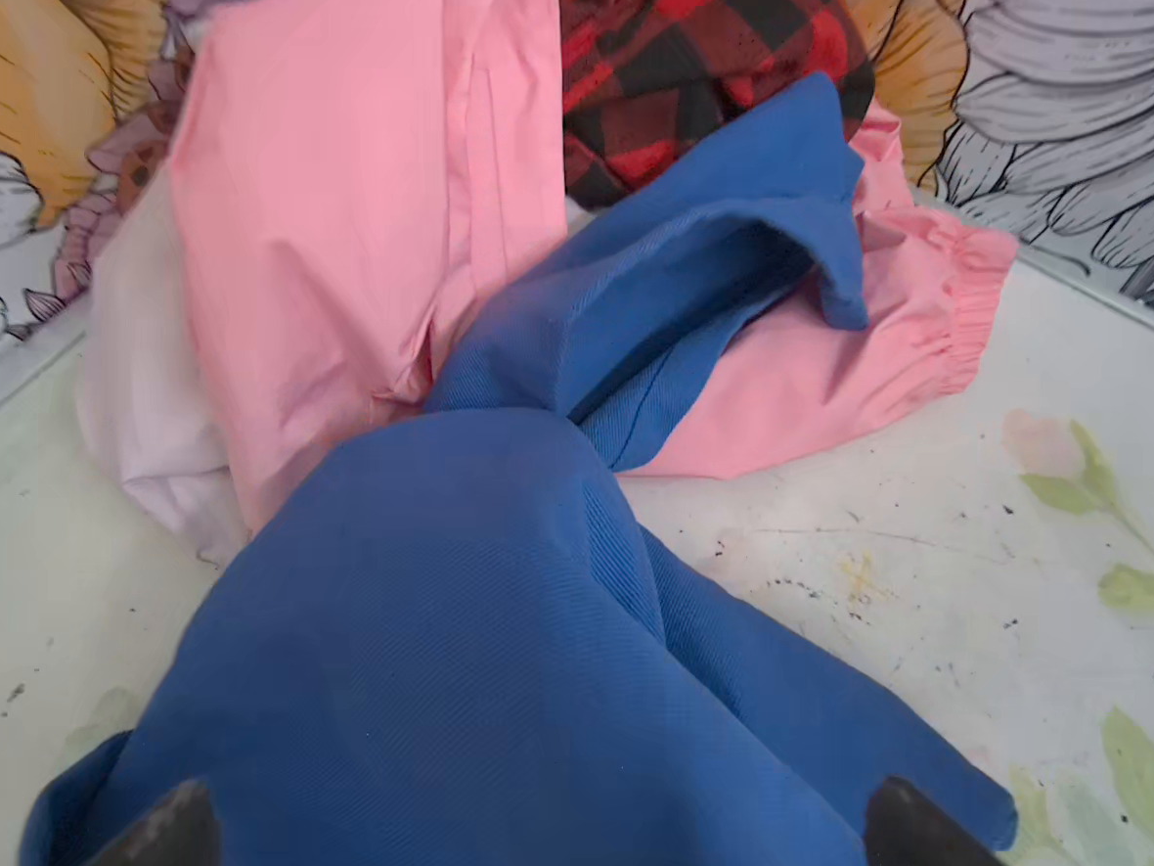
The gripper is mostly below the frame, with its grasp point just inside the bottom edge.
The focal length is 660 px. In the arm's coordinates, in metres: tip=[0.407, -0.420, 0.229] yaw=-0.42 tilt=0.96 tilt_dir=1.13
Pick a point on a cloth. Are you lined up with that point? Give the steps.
Cloth: pixel (703, 13)
Where the gripper would land if lowered straight down: (529, 830)
Gap right in the image ≈ 0.081 m
Gap up in the image ≈ 0.319 m
Image right, in the arm's axes = (cos(yaw), sin(yaw)) = (cos(-0.42), sin(-0.42)) = (0.913, -0.408)
Image up, in the arm's axes = (-sin(yaw), cos(yaw)) = (0.408, 0.913)
Move = gap right × image right + gap up × image up = 0.081 × (0.913, -0.408) + 0.319 × (0.408, 0.913) = (0.204, 0.258) m
Goal = tip + move = (0.407, -0.420) + (0.204, 0.258) = (0.611, -0.162) m
Length of the move = √(0.204² + 0.258²) = 0.329 m
Lined up (within 0.02 m)? 0.329 ≥ 0.02, so no
